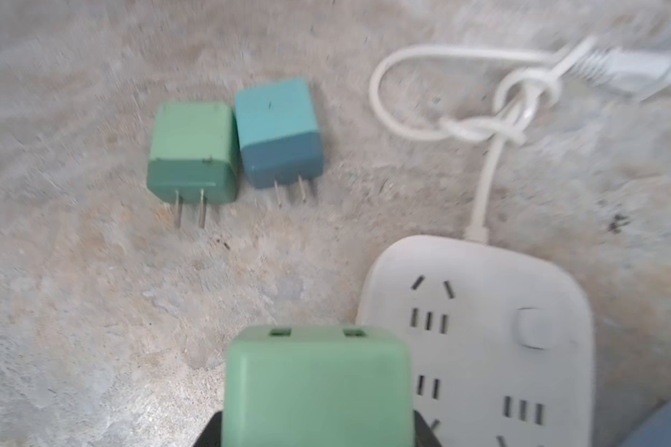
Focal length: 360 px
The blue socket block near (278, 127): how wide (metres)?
About 0.041 metres.
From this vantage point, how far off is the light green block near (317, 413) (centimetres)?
Its depth is about 7.3 centimetres.
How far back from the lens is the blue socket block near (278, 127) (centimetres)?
Approximately 18.5 centimetres.
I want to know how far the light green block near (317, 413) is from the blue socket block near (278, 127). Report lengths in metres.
They're about 0.139 metres apart.
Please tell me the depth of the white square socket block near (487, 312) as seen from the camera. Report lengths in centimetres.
Its depth is about 15.9 centimetres.
